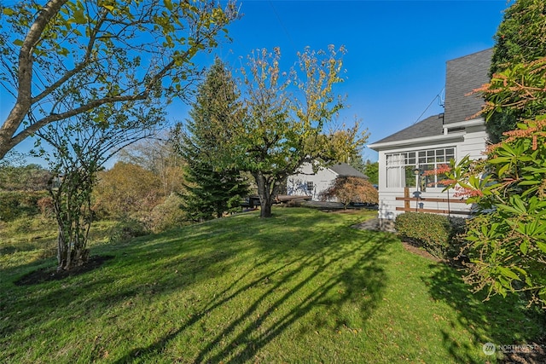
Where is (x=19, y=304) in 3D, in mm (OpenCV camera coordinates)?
(-3541, 1714, 3074)

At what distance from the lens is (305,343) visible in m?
2.55

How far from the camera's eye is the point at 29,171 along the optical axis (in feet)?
19.9

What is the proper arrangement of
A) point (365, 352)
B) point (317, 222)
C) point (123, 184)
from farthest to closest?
point (123, 184), point (317, 222), point (365, 352)

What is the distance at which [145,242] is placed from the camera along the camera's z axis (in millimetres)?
6531

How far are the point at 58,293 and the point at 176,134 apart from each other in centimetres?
401

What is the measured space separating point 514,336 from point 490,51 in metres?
10.2

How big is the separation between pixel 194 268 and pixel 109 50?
385 cm

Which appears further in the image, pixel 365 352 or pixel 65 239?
pixel 65 239

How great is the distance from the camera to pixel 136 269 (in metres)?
4.32

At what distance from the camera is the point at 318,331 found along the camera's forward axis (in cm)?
277

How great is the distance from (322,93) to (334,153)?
269cm

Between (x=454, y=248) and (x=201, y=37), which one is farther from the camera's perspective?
(x=454, y=248)

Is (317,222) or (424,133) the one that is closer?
(424,133)

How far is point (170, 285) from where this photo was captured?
3.77 meters

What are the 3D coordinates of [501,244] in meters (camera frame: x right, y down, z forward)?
(1.22, 0.33, 1.17)

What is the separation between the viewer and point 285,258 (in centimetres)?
515

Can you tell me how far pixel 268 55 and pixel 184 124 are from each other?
8434 millimetres

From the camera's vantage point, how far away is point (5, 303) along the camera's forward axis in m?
3.11

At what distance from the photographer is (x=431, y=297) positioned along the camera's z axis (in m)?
3.65

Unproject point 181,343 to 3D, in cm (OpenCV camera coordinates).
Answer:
(-103, 181, 247)

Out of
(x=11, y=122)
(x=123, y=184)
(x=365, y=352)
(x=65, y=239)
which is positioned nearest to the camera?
(x=11, y=122)

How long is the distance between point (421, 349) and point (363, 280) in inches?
63.8
